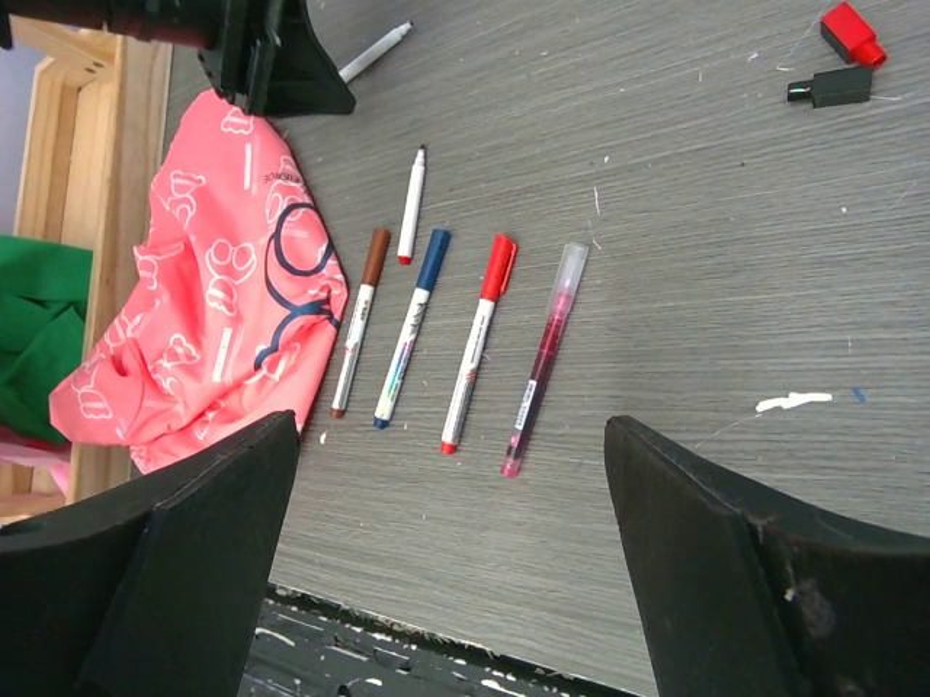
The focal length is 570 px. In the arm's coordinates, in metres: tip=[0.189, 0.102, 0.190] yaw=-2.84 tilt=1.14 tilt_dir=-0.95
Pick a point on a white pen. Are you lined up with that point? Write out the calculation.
White pen: pixel (411, 209)
Spot straight below the gripper: (647, 438)
Offset right in the picture ~ -0.151 m
Offset up in the picture ~ 0.160 m
Picture right, in the arm's axes = (cos(yaw), sin(yaw)) = (cos(-2.84), sin(-2.84)) = (-0.955, -0.297)
Picture up, in the arm's axes = (-sin(yaw), cos(yaw)) = (0.297, -0.955)
Move = offset right * picture right + offset up * picture up = -0.151 * (-0.955, -0.297) + 0.160 * (0.297, -0.955) = (0.192, -0.108) m
New position = tip + move = (0.189, 0.102) + (0.192, -0.108) = (0.381, -0.006) m
Length of the move = sqrt(0.192**2 + (-0.108)**2) = 0.220 m
Lined up (within 0.02 m)? 0.220 >= 0.02, so no
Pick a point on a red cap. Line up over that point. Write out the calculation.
Red cap: pixel (504, 247)
Spot straight below the gripper: (647, 438)
Offset right in the picture ~ -0.078 m
Offset up in the picture ~ 0.117 m
Picture right, in the arm's axes = (cos(yaw), sin(yaw)) = (cos(-2.84), sin(-2.84)) = (-0.955, -0.297)
Picture up, in the arm's axes = (-sin(yaw), cos(yaw)) = (0.297, -0.955)
Move = offset right * picture right + offset up * picture up = -0.078 * (-0.955, -0.297) + 0.117 * (0.297, -0.955) = (0.109, -0.089) m
New position = tip + move = (0.189, 0.102) + (0.109, -0.089) = (0.298, 0.013) m
Length of the move = sqrt(0.109**2 + (-0.089)**2) = 0.141 m
Already lined up (within 0.02 m)? 0.141 >= 0.02, so no
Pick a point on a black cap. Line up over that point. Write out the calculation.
Black cap: pixel (847, 86)
Spot straight below the gripper: (647, 438)
Offset right in the picture ~ 0.104 m
Offset up in the picture ~ 0.158 m
Picture right, in the arm's axes = (cos(yaw), sin(yaw)) = (cos(-2.84), sin(-2.84)) = (-0.955, -0.297)
Picture up, in the arm's axes = (-sin(yaw), cos(yaw)) = (0.297, -0.955)
Move = offset right * picture right + offset up * picture up = 0.104 * (-0.955, -0.297) + 0.158 * (0.297, -0.955) = (-0.052, -0.182) m
New position = tip + move = (0.189, 0.102) + (-0.052, -0.182) = (0.137, -0.080) m
Length of the move = sqrt((-0.052)**2 + (-0.182)**2) = 0.189 m
Already lined up (within 0.02 m)? 0.189 >= 0.02, so no
